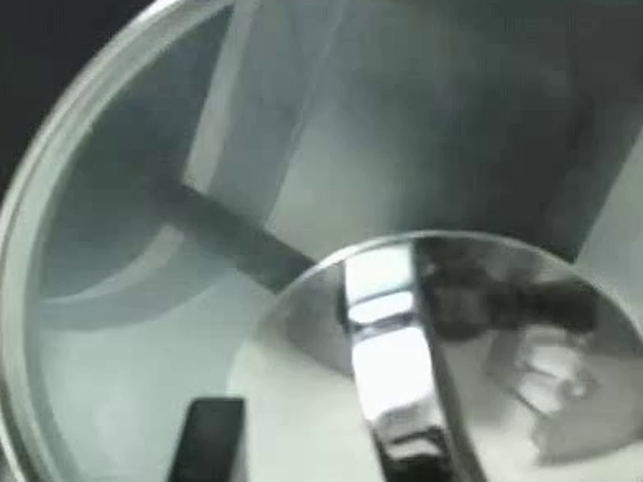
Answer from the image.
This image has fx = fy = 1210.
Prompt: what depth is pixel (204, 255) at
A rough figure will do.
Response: 0.23 m

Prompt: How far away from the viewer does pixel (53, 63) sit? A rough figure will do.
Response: 0.26 m

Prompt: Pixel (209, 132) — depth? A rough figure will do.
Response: 0.22 m

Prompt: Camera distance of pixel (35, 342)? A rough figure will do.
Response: 0.23 m

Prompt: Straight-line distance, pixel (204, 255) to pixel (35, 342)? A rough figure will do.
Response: 0.04 m

